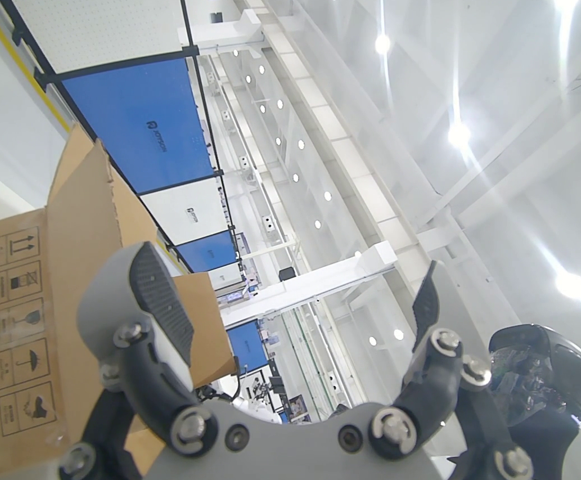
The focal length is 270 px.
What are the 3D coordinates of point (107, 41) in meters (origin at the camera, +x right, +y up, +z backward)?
(-1.298, 1.403, -1.857)

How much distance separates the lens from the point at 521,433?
1.284ft

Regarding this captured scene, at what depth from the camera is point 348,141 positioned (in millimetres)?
5531

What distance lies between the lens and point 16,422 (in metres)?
0.202

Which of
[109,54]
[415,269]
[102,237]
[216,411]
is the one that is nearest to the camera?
[216,411]

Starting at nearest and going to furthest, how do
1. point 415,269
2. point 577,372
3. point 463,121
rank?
point 577,372 → point 463,121 → point 415,269

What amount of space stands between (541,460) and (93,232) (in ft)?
2.251

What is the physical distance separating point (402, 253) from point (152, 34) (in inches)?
180.75

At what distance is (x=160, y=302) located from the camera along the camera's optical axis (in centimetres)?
8.8

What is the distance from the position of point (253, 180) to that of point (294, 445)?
7.529 m

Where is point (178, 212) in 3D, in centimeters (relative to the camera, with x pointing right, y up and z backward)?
(-150.1, 37.1, -360.6)

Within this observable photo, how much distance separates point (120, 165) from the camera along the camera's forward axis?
2.723 m

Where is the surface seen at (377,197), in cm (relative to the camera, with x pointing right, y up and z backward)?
(166.9, 82.3, -517.1)

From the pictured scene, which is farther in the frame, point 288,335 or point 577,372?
point 288,335

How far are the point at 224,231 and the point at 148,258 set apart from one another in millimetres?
4299

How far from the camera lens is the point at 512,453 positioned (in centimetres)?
5.5

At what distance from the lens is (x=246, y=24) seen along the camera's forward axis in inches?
250.79

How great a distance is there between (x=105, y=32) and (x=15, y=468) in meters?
2.520

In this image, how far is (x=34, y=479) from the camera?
307 mm

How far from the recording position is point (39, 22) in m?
1.634

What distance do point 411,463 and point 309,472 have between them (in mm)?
20

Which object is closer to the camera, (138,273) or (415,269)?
(138,273)

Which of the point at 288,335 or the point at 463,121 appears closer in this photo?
the point at 463,121
